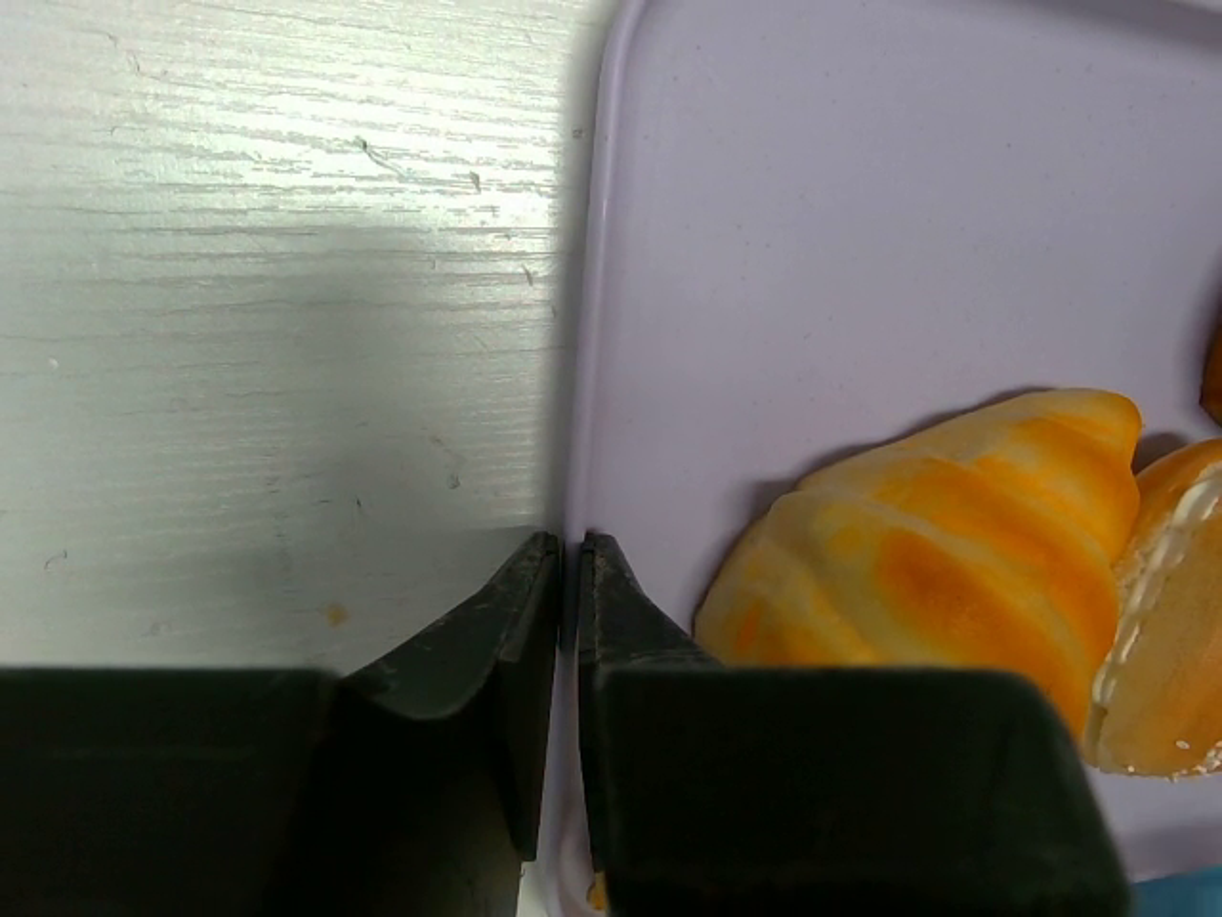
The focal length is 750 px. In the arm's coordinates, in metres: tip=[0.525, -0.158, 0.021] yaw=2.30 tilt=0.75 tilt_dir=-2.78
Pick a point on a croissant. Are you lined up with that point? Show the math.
Croissant: pixel (934, 554)
Where the gripper would land if lowered vertically: (569, 549)
Offset right in the picture ≈ 0.051 m
Offset up in the picture ≈ 0.007 m
Picture right, in the arm's axes = (cos(yaw), sin(yaw)) = (cos(2.30), sin(2.30)) = (-0.666, 0.746)
Picture up, in the arm's axes = (-sin(yaw), cos(yaw)) = (-0.746, -0.666)
Move = offset right × picture right + offset up × picture up = 0.051 × (-0.666, 0.746) + 0.007 × (-0.746, -0.666) = (-0.039, 0.033) m
Target = tip + move = (0.525, -0.158) + (-0.039, 0.033) = (0.486, -0.125) m
Length of the move = √((-0.039)² + 0.033²) = 0.051 m
Lined up (within 0.02 m)? 0.051 ≥ 0.02, so no
